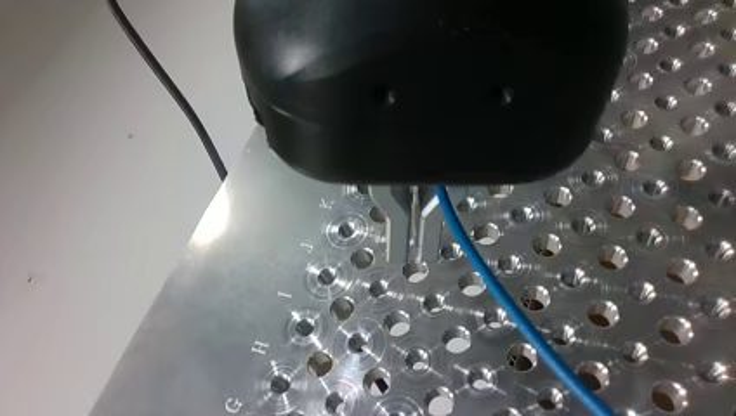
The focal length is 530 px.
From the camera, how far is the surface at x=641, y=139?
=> About 19.3cm
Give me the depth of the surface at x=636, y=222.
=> About 17.8cm
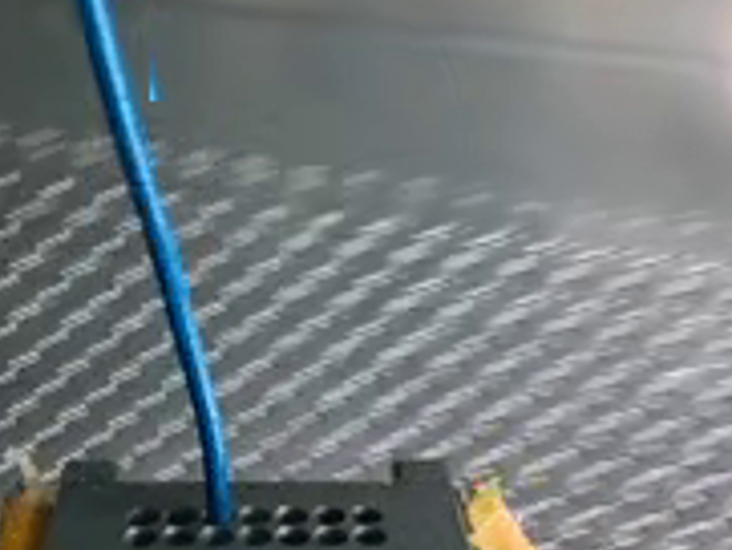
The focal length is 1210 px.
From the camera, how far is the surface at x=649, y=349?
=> About 46.7cm
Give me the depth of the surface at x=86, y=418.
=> About 47.0cm
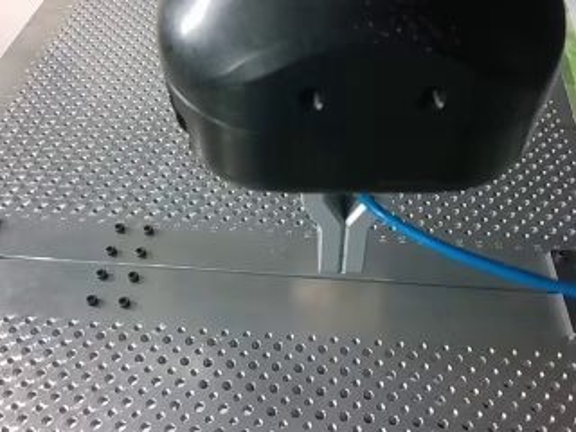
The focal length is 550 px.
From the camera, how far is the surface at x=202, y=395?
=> About 45.6cm
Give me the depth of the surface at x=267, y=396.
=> About 45.5cm
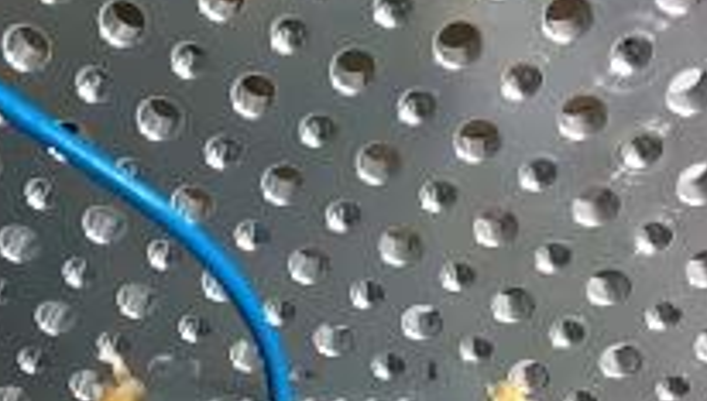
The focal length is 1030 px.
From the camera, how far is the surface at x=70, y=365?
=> About 23.6cm
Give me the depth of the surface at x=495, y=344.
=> About 23.0cm
